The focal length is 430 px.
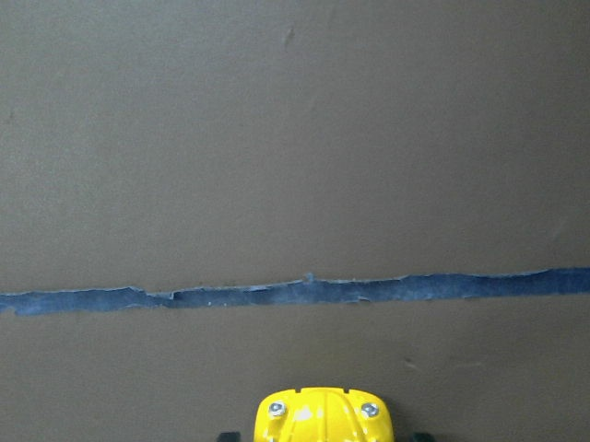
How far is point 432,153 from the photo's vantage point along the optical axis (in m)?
0.17

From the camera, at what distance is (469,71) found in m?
0.17

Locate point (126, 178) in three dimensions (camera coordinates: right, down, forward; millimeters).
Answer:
(-70, -19, 178)

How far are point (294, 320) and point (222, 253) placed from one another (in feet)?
0.13

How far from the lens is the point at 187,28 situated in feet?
0.61

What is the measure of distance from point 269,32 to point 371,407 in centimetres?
15.2

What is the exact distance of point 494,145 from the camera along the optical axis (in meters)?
0.17

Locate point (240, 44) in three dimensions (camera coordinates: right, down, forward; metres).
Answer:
(-0.023, -0.076, 0.182)

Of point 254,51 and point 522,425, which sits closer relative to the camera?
point 522,425

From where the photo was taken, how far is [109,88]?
18.3cm

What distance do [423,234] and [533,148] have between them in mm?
55

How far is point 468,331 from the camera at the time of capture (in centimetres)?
16.1

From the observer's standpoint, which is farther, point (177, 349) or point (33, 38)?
point (33, 38)

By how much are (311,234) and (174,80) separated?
0.09 metres

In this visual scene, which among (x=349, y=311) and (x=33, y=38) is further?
(x=33, y=38)

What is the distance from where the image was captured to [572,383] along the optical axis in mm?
156

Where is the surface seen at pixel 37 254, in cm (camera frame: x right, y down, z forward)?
(-10.6, 1.3, 17.6)

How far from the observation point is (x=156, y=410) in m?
0.17

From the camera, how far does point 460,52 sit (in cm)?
17.5

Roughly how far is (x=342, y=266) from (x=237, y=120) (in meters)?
0.07

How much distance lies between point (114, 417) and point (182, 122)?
0.395 ft
